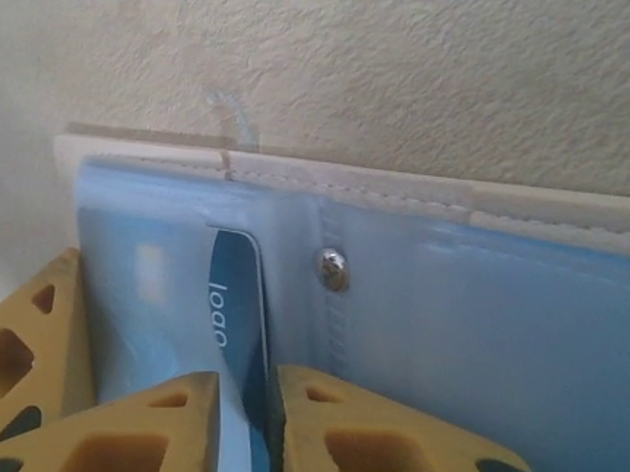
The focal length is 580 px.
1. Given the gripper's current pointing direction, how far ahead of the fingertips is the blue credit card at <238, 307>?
1.1 centimeters
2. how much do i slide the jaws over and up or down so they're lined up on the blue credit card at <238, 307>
Left by 0.2 centimeters and up by 0.9 centimeters
